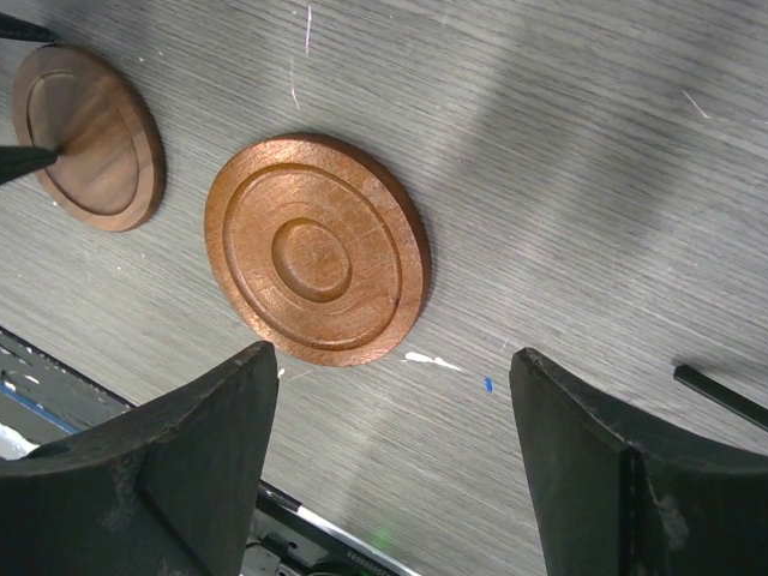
Gripper needs to go left or right to reach the thin black rod seen at [753, 411]? Relative to my fingers, the thin black rod seen at [753, 411] is on my right.
How far away from the viewer does the thin black rod seen at [753, 411] sit (inches)? The depth of the thin black rod seen at [753, 411] is 7.2 in.
